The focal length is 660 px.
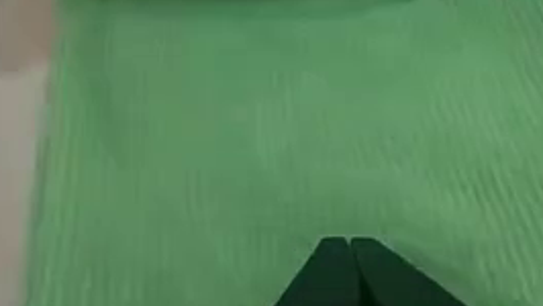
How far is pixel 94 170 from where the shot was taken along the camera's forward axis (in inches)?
5.42

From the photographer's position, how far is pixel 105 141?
14.1 cm

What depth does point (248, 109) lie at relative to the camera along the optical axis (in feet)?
0.461

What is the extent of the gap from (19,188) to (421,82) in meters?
0.089

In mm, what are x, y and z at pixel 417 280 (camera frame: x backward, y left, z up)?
(-87, -19, -17)

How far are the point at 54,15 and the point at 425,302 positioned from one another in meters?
0.134

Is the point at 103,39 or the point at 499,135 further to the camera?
the point at 103,39

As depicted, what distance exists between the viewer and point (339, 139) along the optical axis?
0.133 m

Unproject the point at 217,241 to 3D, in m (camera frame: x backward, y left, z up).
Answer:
(-0.126, 0.010, -0.017)

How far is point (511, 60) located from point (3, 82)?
0.119 m

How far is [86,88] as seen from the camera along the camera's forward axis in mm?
149

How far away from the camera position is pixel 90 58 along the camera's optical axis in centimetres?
15.4

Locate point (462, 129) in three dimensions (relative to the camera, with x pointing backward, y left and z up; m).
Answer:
(-0.131, -0.038, 0.005)

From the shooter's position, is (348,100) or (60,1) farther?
(60,1)

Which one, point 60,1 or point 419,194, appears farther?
point 60,1

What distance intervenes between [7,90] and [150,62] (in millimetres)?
38

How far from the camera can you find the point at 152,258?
0.126 metres

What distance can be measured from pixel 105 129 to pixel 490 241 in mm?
82

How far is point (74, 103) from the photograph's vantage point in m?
0.148

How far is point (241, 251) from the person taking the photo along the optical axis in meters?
0.124

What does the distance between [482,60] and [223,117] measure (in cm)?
5.6
